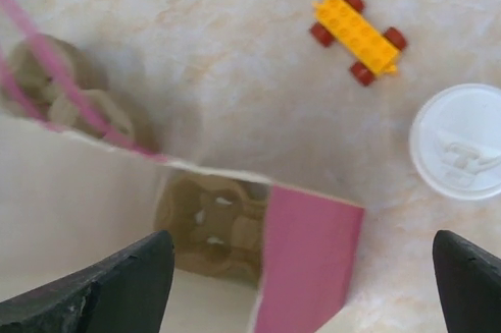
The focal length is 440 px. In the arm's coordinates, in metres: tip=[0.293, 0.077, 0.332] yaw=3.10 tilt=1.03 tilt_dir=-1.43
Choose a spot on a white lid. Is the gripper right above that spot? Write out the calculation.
White lid: at (471, 130)
Where the gripper would land: (399, 238)
Offset right in the image ≈ 0.067 m
Offset up in the image ≈ 0.079 m
Image right, in the arm's axes = (cos(yaw), sin(yaw)) = (cos(3.10), sin(3.10)) = (-0.999, 0.042)
Image up, in the arm's axes = (-sin(yaw), cos(yaw)) = (-0.042, -0.999)
Move = offset right × image right + offset up × image up = 0.067 × (-0.999, 0.042) + 0.079 × (-0.042, -0.999) = (-0.070, -0.076) m
New position = tip + move = (0.293, 0.077) + (-0.070, -0.076) = (0.223, 0.001) m
Distance to move = √((-0.070)² + (-0.076)²) = 0.103 m
Lined up (within 0.02 m)? 0.103 ≥ 0.02, so no
